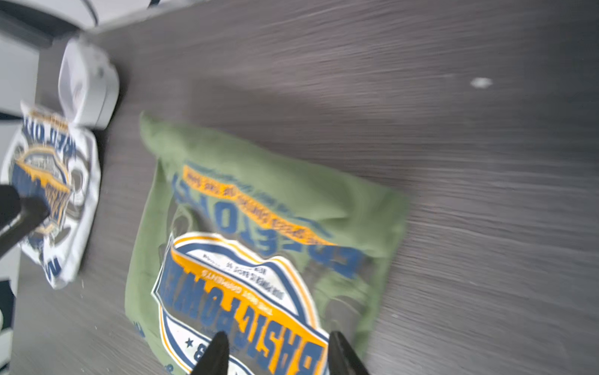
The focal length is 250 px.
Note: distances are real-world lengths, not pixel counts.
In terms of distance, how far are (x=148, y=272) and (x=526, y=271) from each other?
296 mm

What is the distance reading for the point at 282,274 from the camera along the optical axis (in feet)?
0.591

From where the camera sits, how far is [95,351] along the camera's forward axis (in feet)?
1.159

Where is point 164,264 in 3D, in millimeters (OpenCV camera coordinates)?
(-123, 66, 218)

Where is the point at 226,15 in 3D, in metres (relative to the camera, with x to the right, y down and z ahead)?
(-0.085, -0.183, 0.289)

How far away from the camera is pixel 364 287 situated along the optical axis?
0.169 m

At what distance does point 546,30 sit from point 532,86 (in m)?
0.032

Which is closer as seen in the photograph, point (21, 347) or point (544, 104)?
point (544, 104)

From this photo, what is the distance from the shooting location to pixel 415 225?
7.46 inches

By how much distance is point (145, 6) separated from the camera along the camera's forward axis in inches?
14.16

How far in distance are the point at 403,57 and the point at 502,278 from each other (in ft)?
0.527

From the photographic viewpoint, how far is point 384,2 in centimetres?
21.5

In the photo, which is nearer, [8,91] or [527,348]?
[527,348]

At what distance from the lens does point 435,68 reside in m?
0.195

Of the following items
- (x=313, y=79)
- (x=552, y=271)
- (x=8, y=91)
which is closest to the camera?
(x=552, y=271)

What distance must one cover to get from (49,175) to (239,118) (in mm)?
341

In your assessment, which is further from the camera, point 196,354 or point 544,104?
point 196,354

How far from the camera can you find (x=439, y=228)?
0.183 m

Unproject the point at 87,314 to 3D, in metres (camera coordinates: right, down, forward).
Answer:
(-0.336, 0.188, 0.368)

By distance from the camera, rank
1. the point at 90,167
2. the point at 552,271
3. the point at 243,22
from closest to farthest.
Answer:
the point at 552,271, the point at 243,22, the point at 90,167

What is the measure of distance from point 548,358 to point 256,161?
209 mm

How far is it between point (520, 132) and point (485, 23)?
0.075 m

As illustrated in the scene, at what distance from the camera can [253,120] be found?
10.22 inches
